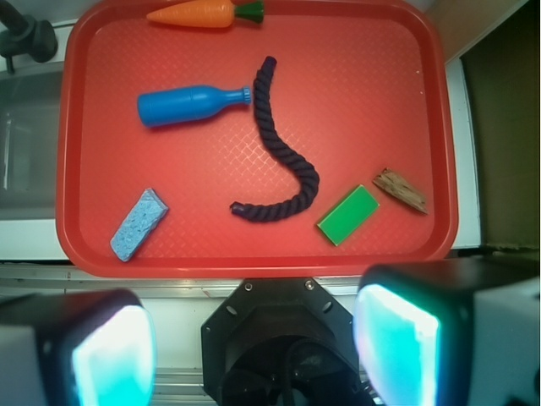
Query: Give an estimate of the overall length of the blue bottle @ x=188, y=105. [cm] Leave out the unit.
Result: 11.1
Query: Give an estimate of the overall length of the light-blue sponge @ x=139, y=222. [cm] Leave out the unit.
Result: 7.1
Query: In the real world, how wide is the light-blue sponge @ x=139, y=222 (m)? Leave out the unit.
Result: 0.028
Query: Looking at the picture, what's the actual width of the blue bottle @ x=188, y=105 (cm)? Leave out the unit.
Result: 3.2
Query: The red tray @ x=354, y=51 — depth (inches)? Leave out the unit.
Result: 11.9
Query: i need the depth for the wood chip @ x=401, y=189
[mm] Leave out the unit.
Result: 282
